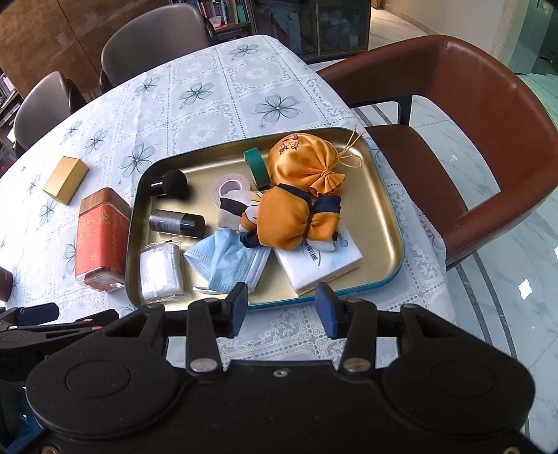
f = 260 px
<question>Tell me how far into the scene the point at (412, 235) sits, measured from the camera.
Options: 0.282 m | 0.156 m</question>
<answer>0.282 m</answer>
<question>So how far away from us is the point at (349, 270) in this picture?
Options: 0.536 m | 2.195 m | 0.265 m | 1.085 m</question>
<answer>0.265 m</answer>
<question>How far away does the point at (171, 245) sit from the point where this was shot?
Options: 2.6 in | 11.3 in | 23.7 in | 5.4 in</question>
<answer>11.3 in</answer>
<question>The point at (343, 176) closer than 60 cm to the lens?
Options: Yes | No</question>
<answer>Yes</answer>
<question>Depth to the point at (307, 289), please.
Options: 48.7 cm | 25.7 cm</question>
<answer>25.7 cm</answer>
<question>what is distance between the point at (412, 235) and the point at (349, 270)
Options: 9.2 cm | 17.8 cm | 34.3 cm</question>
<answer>9.2 cm</answer>
